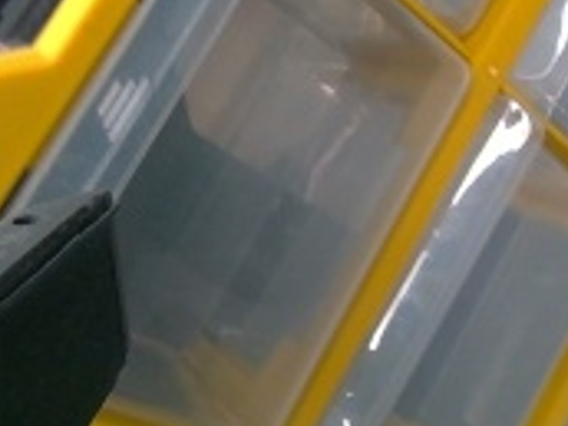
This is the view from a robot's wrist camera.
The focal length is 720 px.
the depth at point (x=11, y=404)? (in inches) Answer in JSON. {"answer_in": 2.9}
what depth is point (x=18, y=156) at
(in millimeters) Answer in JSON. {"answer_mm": 142}
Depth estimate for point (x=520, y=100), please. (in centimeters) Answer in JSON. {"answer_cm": 19.5}
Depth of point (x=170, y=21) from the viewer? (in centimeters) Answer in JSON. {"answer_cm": 14.3}
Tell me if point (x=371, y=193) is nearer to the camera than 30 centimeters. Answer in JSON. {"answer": true}
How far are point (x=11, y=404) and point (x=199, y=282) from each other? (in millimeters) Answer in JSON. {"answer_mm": 97}
